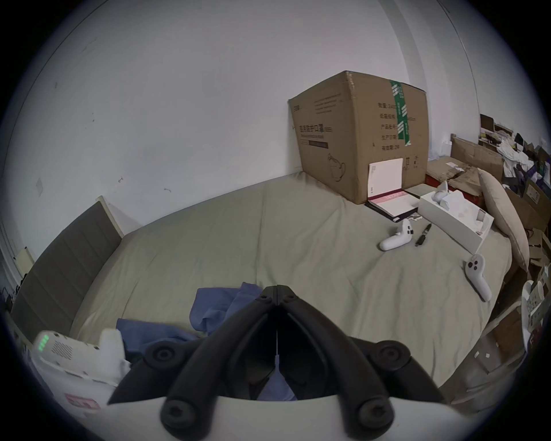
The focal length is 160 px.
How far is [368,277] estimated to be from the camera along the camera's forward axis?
0.312 metres

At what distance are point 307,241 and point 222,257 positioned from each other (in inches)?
10.42

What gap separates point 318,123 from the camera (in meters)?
0.646

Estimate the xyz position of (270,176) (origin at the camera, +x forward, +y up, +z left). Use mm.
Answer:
(1062, 295, 33)

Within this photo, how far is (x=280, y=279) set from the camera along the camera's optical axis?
370 millimetres

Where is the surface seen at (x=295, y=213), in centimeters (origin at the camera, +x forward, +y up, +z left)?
(61.1, 2.7, -7.6)

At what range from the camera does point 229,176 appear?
3.264ft

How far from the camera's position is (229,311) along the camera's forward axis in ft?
0.990

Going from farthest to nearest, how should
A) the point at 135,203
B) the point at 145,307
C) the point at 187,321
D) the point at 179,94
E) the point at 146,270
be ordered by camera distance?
the point at 135,203, the point at 179,94, the point at 146,270, the point at 145,307, the point at 187,321

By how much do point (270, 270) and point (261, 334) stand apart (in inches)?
13.25

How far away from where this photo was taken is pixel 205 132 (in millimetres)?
824

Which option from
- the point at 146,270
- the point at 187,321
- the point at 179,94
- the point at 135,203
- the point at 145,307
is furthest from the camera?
the point at 135,203

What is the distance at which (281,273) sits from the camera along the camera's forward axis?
386 millimetres

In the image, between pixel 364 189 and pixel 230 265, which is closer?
pixel 230 265

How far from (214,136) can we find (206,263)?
76.1 cm

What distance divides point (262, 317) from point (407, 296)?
34.4 cm

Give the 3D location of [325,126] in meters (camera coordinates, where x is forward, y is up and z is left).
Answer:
(0.602, 0.404, -0.216)

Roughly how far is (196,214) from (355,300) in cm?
83.3

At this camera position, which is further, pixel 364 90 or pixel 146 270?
pixel 146 270

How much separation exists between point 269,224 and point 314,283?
295 mm

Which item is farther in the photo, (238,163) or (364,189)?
(238,163)

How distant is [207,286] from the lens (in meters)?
0.393

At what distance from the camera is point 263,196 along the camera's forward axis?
82.4 cm
